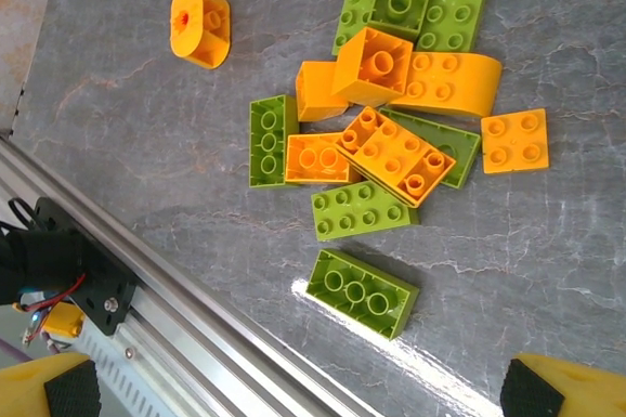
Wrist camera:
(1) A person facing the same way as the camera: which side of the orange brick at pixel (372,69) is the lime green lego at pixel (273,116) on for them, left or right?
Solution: left
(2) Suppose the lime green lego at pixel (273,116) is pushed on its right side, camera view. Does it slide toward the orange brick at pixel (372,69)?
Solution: no
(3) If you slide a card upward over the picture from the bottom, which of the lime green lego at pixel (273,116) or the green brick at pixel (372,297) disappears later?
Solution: the lime green lego
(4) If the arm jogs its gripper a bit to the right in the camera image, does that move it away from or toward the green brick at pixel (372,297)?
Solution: toward
